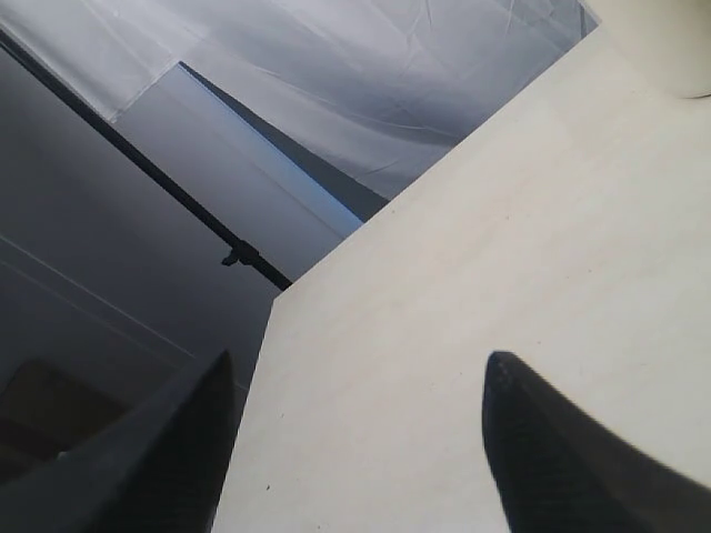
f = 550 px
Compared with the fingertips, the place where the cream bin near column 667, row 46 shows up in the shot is higher.
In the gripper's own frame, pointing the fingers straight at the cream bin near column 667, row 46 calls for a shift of 21.0 centimeters to the right and 6.5 centimeters up.
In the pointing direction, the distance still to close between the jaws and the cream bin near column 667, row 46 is 29.6 centimeters.
